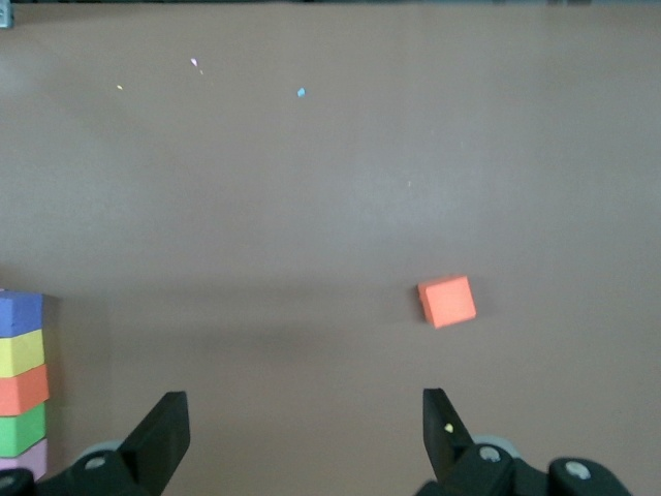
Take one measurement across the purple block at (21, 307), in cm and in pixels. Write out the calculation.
Actual span ≈ 6.4 cm
Edge pixels: (21, 292), (21, 334)
Apparent span = 334 - 292 = 42 px
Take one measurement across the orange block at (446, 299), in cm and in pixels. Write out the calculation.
Actual span ≈ 6.7 cm
Edge pixels: (441, 278), (453, 323)
Apparent span = √((453 - 441)² + (323 - 278)²) = 47 px
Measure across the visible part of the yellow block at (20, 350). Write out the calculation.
Actual span ≈ 5.6 cm
Edge pixels: (19, 336), (22, 372)
Apparent span = √((22 - 19)² + (372 - 336)²) = 36 px
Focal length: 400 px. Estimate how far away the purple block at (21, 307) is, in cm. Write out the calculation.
Depth = focal length × actual span / apparent span = 400 × 6.4 / 42 = 61.0 cm
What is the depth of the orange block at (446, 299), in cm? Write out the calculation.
Depth = focal length × actual span / apparent span = 400 × 6.7 / 47 = 57.0 cm
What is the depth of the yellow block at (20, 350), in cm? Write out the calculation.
Depth = focal length × actual span / apparent span = 400 × 5.6 / 36 = 62.2 cm
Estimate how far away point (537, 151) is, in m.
0.63
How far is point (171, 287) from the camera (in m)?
0.64
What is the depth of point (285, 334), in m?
0.65
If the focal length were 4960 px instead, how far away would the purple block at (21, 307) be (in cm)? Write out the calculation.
Depth = focal length × actual span / apparent span = 4960 × 6.4 / 42 = 755.8 cm
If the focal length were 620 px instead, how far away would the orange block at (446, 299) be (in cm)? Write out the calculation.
Depth = focal length × actual span / apparent span = 620 × 6.7 / 47 = 88.4 cm
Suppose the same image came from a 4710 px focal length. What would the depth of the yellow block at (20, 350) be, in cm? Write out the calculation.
Depth = focal length × actual span / apparent span = 4710 × 5.6 / 36 = 732.7 cm
